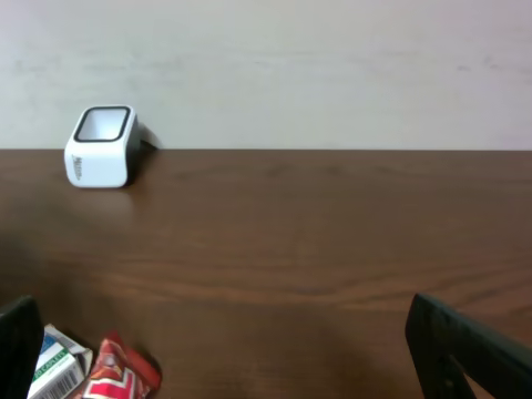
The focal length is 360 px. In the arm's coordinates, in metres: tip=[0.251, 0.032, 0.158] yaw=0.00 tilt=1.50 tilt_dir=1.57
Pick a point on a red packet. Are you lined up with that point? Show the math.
Red packet: at (124, 378)
Spot straight below the gripper: below the picture
Offset right in the picture ≈ -0.072 m
Offset up in the picture ≈ 0.081 m
Picture right, in the arm's axes = (cos(yaw), sin(yaw)) = (cos(0.00), sin(0.00)) = (1.000, 0.000)
Picture up, in the arm's axes = (-sin(yaw), cos(yaw)) = (0.000, 1.000)
Move = offset right · picture right + offset up · picture up = -0.072 · (1.000, 0.000) + 0.081 · (0.000, 1.000) = (-0.072, 0.081) m
Goal = tip + move = (0.251, 0.032) + (-0.072, 0.081) = (0.179, 0.113) m
Distance to move = √((-0.072)² + 0.081²) = 0.108 m
Lined up (within 0.02 m)? 0.108 ≥ 0.02, so no
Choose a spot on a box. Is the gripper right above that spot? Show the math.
Box: at (64, 359)
Spot straight below the gripper: below the picture
Offset right in the picture ≈ -0.117 m
Offset up in the picture ≈ 0.096 m
Picture right, in the arm's axes = (cos(yaw), sin(yaw)) = (cos(0.00), sin(0.00)) = (1.000, 0.000)
Picture up, in the arm's axes = (-sin(yaw), cos(yaw)) = (0.000, 1.000)
Move = offset right · picture right + offset up · picture up = -0.117 · (1.000, 0.000) + 0.096 · (0.000, 1.000) = (-0.117, 0.096) m
Goal = tip + move = (0.251, 0.032) + (-0.117, 0.096) = (0.134, 0.128) m
Distance to move = √((-0.117)² + 0.096²) = 0.151 m
Lined up (within 0.02 m)? 0.151 ≥ 0.02, so no
